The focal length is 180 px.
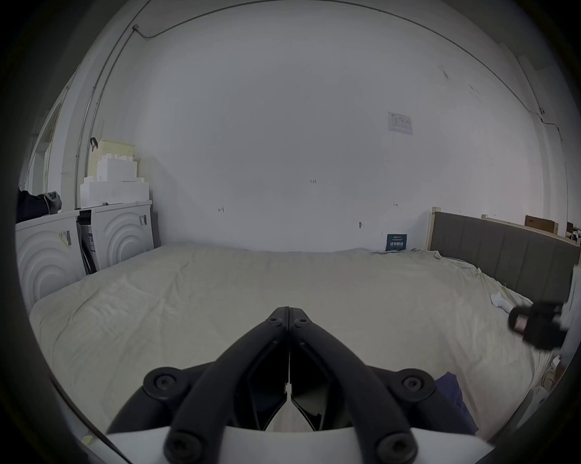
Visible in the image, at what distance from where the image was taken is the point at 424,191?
1.110 m

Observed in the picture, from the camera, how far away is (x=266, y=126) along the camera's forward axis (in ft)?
3.579

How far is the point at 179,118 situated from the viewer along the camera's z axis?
1087 millimetres

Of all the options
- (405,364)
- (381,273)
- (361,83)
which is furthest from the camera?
(361,83)

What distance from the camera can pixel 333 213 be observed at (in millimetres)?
1183

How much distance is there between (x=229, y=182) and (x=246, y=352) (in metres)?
1.250

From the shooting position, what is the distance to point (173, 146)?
113.9 cm

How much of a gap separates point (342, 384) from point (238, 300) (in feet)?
1.876

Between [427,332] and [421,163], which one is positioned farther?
[421,163]

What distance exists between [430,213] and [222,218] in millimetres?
1589

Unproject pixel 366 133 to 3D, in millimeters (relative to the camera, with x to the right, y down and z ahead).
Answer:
(536, -690, 1067)

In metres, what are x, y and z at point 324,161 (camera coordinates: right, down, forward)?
(0.229, -0.473, 1.122)

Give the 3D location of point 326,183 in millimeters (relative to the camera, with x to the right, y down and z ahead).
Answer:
(239, -325, 1150)

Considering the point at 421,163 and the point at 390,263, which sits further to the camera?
the point at 421,163

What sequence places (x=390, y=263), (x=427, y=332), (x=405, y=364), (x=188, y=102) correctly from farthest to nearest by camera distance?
(x=188, y=102)
(x=390, y=263)
(x=427, y=332)
(x=405, y=364)

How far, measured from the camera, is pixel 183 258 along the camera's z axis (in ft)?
2.979

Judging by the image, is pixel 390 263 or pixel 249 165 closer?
pixel 390 263

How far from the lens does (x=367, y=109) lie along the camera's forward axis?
102.6 cm

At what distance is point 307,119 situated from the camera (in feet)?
3.510

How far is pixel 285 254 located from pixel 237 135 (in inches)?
35.04

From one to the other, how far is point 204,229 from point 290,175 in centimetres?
74.0

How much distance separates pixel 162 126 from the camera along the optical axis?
43.44 inches

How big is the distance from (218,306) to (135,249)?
0.978 meters
